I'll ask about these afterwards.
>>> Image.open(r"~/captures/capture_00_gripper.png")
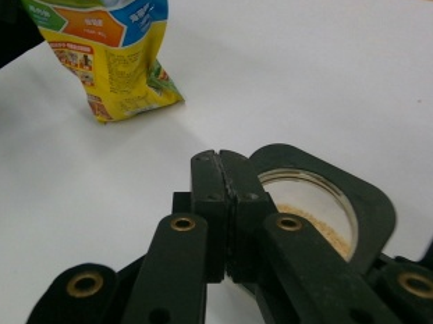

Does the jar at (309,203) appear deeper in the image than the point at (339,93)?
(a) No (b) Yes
a
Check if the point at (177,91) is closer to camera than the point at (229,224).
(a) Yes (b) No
b
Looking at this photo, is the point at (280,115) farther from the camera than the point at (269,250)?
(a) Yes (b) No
a
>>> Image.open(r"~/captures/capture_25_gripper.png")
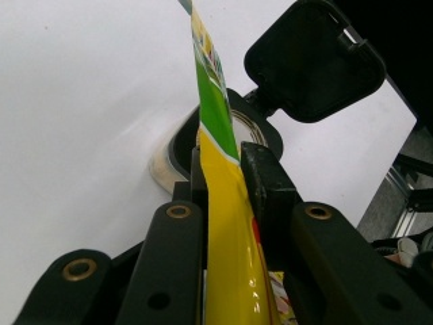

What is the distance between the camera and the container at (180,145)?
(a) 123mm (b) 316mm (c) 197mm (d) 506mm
c
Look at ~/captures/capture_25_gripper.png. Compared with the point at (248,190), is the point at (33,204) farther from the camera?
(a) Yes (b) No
a
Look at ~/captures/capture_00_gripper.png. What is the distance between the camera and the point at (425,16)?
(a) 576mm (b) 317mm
b
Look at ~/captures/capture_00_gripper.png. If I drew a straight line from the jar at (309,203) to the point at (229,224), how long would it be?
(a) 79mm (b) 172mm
a
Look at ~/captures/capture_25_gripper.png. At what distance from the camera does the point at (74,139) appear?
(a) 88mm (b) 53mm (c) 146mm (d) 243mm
d
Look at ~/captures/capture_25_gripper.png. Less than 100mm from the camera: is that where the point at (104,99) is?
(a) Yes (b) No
b
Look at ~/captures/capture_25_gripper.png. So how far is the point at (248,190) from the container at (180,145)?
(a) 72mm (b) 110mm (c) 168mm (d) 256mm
b
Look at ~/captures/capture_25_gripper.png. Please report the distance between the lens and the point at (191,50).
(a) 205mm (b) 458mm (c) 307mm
c
